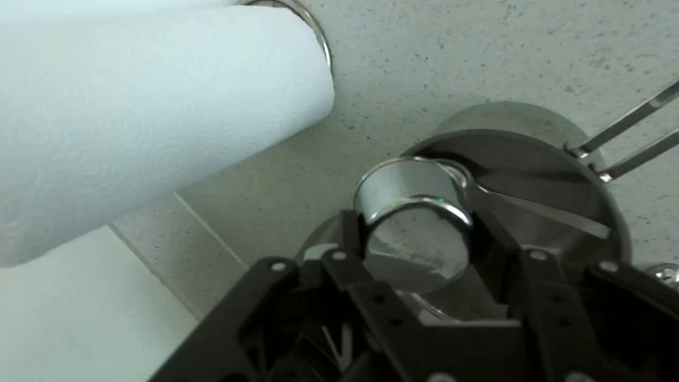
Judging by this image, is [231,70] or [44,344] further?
[44,344]

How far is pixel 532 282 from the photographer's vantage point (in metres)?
0.104

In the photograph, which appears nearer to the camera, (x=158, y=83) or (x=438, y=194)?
(x=438, y=194)

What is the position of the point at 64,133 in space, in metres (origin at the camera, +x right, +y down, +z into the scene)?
(-0.141, -0.030, 0.197)

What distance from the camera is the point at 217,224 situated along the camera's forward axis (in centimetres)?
60.4

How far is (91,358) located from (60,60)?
1.287 ft

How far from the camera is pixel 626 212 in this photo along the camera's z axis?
12.51 inches

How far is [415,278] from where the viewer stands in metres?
0.165

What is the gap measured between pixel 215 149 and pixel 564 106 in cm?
26.9

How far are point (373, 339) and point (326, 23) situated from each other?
0.349 metres

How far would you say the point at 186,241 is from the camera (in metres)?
0.591

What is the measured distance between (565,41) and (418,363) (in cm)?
29.9

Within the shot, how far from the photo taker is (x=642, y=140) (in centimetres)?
29.1

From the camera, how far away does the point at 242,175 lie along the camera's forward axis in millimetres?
528

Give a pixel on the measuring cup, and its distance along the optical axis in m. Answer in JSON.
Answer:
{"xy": [415, 241], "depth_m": 0.158}

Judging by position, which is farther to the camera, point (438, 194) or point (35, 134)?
point (35, 134)

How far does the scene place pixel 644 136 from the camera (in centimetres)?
28.9

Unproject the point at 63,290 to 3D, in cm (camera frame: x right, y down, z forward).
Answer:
(-33.6, 11.9, 47.0)
